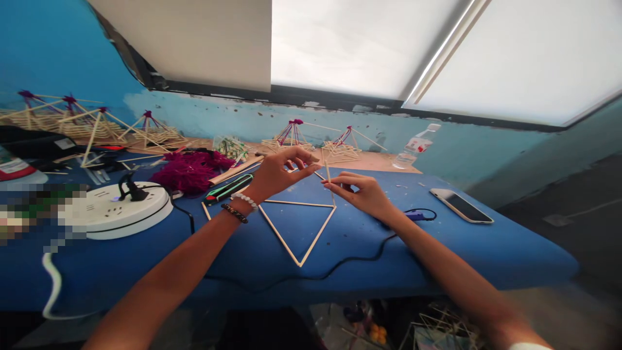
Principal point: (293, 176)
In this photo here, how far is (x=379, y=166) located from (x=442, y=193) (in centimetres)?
23.1

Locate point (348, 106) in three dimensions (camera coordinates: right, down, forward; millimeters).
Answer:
(234, -397, 657)

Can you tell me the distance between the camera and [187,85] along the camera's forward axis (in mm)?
567

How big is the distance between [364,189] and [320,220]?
0.138 m

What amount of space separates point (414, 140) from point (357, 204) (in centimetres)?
51.6

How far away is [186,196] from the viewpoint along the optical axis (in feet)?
1.213

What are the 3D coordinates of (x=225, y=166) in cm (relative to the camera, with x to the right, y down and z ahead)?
(-21.3, -4.1, 48.5)

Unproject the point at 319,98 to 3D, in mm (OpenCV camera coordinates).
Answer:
(105, -419, 628)

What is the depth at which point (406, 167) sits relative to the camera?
652 millimetres

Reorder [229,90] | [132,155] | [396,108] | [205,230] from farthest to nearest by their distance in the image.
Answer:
[396,108] > [229,90] > [132,155] > [205,230]

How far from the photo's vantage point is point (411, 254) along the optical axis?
27.9 cm

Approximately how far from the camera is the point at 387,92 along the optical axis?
24.78 inches

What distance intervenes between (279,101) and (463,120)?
91.1 centimetres

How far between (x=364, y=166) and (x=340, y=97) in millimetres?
389

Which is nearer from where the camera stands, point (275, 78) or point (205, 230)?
point (205, 230)

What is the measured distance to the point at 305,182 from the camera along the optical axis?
46.4 cm

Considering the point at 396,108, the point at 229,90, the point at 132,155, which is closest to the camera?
the point at 132,155

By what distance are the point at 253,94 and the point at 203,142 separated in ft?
1.092

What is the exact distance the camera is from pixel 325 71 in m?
0.571

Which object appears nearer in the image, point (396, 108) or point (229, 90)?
point (229, 90)

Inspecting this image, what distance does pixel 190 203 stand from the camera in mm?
348

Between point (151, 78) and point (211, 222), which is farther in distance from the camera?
point (151, 78)

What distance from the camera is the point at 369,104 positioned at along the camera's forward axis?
65.5 cm
